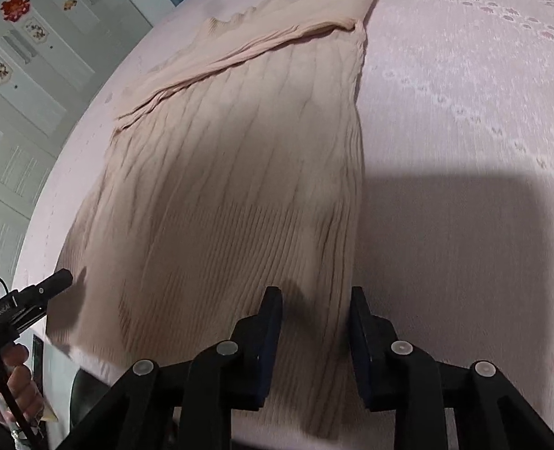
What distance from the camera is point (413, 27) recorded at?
0.19m

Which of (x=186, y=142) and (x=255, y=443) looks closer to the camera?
(x=255, y=443)

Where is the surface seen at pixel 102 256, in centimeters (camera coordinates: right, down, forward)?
(-17.0, 2.9, 23.3)

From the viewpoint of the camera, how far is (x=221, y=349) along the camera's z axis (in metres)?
0.08

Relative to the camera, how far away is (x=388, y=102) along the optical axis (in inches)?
6.45

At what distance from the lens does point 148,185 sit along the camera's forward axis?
239 millimetres

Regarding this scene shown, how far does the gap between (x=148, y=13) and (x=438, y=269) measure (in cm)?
279.7

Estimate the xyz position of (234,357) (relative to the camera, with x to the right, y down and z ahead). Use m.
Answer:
(-0.013, 0.037, 0.073)

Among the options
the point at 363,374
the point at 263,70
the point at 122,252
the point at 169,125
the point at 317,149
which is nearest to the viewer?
the point at 363,374

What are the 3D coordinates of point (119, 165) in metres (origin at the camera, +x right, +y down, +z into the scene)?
(-0.196, -0.072, 0.302)

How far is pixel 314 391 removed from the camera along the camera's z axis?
101 mm

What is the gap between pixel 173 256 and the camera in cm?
17.3

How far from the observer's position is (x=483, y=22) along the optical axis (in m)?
0.16

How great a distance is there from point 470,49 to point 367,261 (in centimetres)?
19.8

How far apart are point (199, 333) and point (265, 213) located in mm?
75

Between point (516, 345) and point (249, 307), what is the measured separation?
0.12 m

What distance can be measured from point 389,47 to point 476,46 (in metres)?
0.08

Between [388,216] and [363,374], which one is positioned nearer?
[363,374]

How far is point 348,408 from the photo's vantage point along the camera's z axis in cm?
9.4

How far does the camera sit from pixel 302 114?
18.2cm

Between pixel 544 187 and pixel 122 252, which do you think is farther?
pixel 122 252

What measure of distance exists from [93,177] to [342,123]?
1.277ft

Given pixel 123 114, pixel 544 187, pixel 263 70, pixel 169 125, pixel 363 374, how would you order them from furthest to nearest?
pixel 123 114 > pixel 169 125 > pixel 263 70 > pixel 544 187 > pixel 363 374
